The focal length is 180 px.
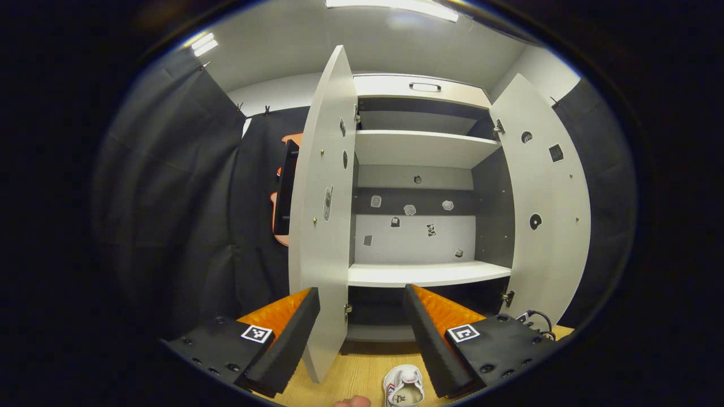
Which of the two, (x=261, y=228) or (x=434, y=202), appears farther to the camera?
(x=261, y=228)

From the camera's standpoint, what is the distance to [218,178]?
0.73m

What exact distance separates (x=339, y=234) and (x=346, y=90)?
1.216 feet

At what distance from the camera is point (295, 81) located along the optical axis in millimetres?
1589

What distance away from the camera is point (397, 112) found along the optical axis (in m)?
0.59

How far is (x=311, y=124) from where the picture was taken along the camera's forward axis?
0.20 m

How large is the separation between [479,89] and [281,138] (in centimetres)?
111.0

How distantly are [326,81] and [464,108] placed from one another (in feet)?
1.76

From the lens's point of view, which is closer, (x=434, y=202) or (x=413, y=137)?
(x=413, y=137)

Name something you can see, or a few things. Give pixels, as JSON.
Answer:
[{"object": "shoe", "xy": [405, 386]}]

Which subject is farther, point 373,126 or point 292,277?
point 373,126

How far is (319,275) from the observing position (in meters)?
0.21

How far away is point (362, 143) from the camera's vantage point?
1.842 feet

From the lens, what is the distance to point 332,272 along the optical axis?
0.27 m

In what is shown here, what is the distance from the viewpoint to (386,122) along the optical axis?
26.59 inches

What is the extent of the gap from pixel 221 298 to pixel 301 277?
0.88 m

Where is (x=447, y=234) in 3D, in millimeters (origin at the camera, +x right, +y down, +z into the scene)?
(358, 131, 674)

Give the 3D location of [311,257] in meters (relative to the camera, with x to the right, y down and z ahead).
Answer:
(-0.056, 0.065, 0.193)
